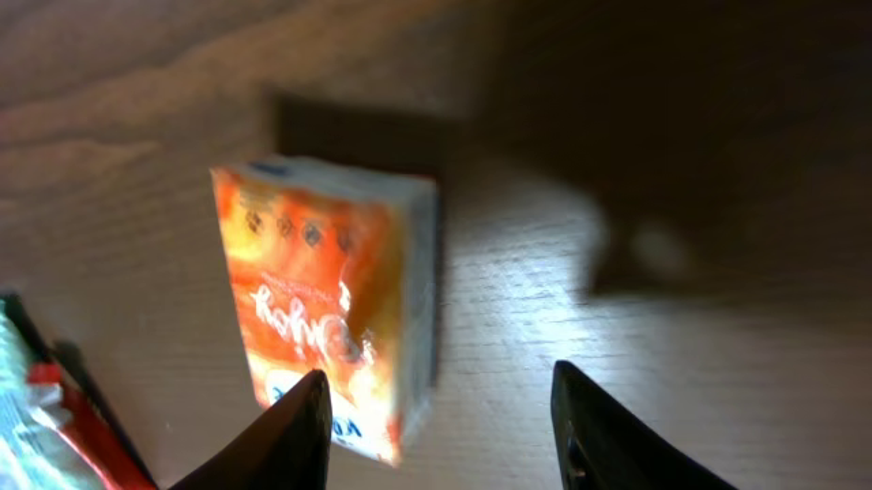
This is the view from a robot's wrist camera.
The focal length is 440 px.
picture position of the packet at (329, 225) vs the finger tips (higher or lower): higher
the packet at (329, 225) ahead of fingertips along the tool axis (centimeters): 1.7
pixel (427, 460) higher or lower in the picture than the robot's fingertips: lower
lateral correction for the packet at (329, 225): left
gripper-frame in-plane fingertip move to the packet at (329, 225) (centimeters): 2.2 left / 3.5 up
